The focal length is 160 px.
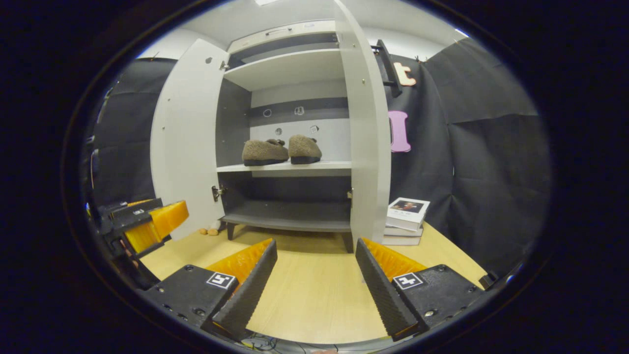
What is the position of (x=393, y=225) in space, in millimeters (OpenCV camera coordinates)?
(285, 186, 500)

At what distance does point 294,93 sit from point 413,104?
0.742m

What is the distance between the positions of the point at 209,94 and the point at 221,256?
663 millimetres

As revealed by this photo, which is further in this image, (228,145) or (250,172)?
(250,172)

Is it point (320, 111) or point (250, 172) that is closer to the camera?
point (320, 111)

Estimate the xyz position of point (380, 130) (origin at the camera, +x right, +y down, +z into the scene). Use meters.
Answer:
(0.066, -0.058, 0.143)

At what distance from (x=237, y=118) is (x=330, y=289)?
0.793 m

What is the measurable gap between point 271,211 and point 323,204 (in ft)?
0.682

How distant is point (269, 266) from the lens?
112mm

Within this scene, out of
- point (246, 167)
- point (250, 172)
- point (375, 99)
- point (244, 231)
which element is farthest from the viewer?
point (250, 172)

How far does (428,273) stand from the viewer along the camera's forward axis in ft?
0.198

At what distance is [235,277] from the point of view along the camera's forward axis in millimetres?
69

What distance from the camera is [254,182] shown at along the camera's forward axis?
76.6 centimetres

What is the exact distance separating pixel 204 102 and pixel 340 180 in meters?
0.658

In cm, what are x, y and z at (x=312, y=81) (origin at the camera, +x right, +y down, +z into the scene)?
(-1.5, -53.6, 61.1)

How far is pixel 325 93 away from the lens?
0.616 meters

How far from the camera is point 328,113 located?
636 millimetres

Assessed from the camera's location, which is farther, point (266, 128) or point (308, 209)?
point (266, 128)

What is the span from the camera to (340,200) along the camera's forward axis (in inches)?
26.12

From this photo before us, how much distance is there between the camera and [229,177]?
567mm

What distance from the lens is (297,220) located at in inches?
19.30

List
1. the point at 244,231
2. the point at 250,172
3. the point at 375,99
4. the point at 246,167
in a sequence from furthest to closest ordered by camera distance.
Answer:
the point at 250,172
the point at 244,231
the point at 246,167
the point at 375,99

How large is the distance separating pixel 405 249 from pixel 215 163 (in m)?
0.768
